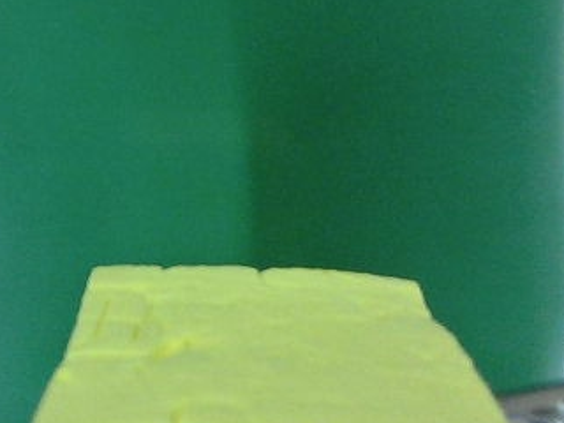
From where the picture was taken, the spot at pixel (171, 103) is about 20.2 centimetres away.
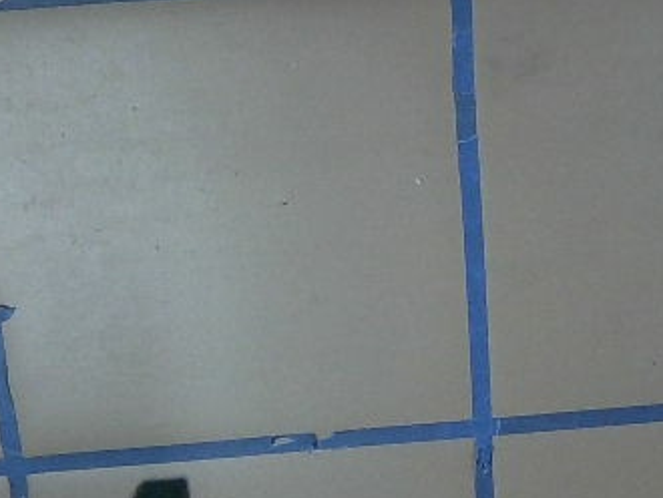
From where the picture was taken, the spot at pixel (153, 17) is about 44.6 centimetres away.
